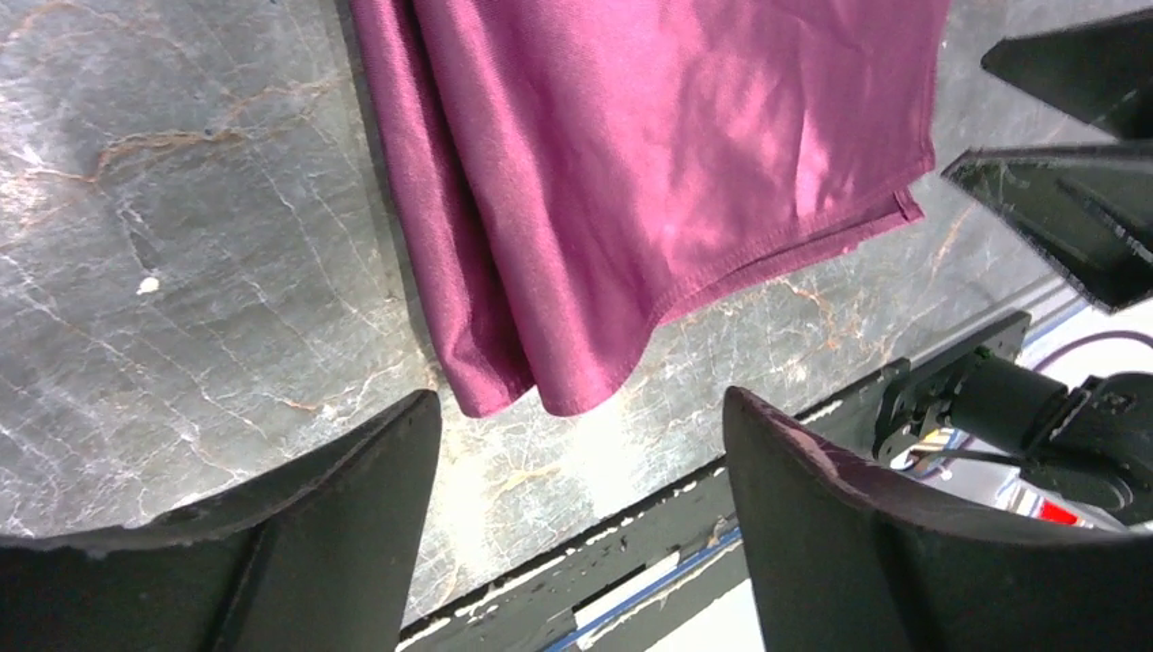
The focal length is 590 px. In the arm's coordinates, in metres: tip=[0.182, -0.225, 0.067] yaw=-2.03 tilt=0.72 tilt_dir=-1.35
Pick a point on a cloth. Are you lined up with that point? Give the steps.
Cloth: at (650, 150)
Spot straight below the gripper: (491, 331)
Gap right in the picture ~ 0.069 m
Gap up in the picture ~ 0.048 m
Picture right, in the arm's axes = (cos(yaw), sin(yaw)) = (cos(-2.03), sin(-2.03)) = (-0.443, -0.896)
Picture up, in the arm's axes = (-sin(yaw), cos(yaw)) = (0.896, -0.443)
Move = gap right * picture right + gap up * picture up = 0.069 * (-0.443, -0.896) + 0.048 * (0.896, -0.443) = (0.012, -0.083) m
Target = tip + move = (0.182, -0.225) + (0.012, -0.083) = (0.194, -0.308) m
Distance to move = sqrt(0.012**2 + (-0.083)**2) = 0.084 m
Lined up (within 0.02 m)? 0.084 >= 0.02, so no
